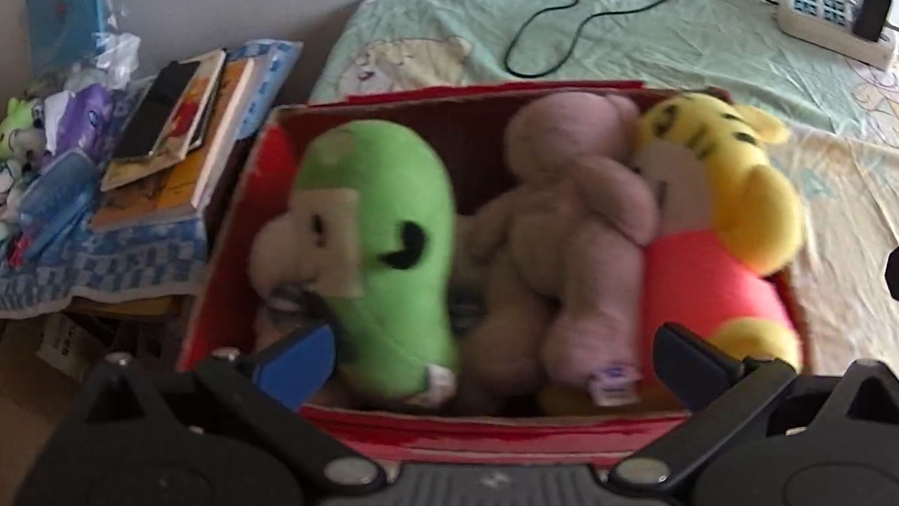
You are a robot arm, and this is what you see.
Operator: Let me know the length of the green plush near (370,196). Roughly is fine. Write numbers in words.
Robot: Twelve centimetres.
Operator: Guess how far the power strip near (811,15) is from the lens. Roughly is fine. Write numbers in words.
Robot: Forty-nine centimetres.
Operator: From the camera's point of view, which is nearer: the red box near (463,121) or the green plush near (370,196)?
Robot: The green plush.
